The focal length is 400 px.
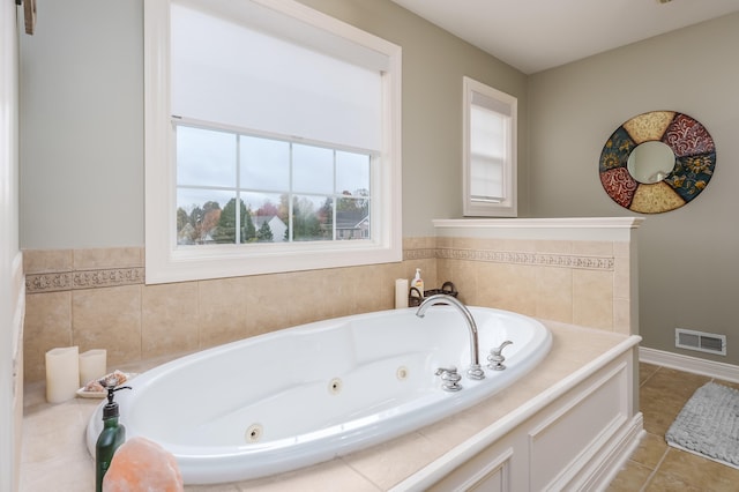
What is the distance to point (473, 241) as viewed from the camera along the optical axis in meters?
2.77

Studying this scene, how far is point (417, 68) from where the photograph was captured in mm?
2770

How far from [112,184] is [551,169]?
349 centimetres

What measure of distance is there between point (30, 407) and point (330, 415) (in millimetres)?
1146

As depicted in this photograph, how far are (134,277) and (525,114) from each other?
358 cm

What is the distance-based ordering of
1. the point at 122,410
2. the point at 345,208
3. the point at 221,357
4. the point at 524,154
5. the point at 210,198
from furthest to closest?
the point at 524,154, the point at 345,208, the point at 210,198, the point at 221,357, the point at 122,410

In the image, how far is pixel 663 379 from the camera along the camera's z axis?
280 centimetres

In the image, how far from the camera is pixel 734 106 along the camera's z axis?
275 centimetres

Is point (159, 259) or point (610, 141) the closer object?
point (159, 259)

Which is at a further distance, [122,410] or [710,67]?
[710,67]

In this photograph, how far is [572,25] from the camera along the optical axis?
9.59ft

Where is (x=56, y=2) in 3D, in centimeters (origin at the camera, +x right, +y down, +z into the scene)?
(-117, -91, 148)

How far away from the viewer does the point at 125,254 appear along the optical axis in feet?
5.34

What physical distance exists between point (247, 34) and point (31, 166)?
1122 mm

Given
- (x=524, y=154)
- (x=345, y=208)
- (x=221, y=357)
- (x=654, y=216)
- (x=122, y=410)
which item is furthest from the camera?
(x=524, y=154)

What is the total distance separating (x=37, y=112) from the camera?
144 cm

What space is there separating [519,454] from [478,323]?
1.14 m

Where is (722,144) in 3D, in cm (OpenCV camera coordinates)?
(249, -71, 279)

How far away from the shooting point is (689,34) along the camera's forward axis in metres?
2.93

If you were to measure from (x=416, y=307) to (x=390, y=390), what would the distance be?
0.55m

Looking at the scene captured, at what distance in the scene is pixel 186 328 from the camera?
1.77 metres

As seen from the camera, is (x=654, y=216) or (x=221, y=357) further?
(x=654, y=216)

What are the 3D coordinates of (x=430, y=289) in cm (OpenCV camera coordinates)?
(44, 32, 290)
